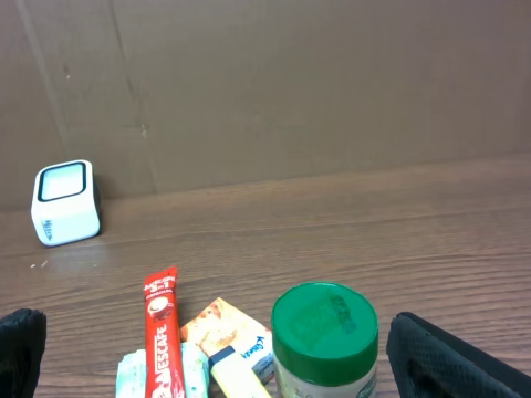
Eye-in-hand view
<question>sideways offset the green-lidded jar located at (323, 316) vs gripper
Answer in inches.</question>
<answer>right: 2.5</answer>
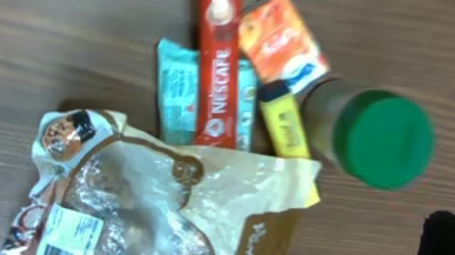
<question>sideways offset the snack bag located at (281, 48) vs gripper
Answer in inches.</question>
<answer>right: 2.1</answer>
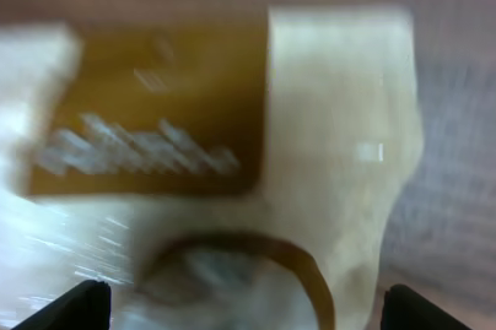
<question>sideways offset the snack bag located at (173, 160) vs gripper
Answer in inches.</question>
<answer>left: 1.0</answer>
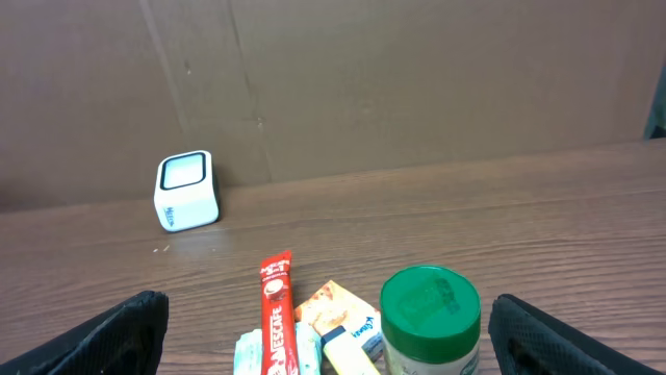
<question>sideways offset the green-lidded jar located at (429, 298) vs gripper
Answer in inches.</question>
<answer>right: 2.5</answer>
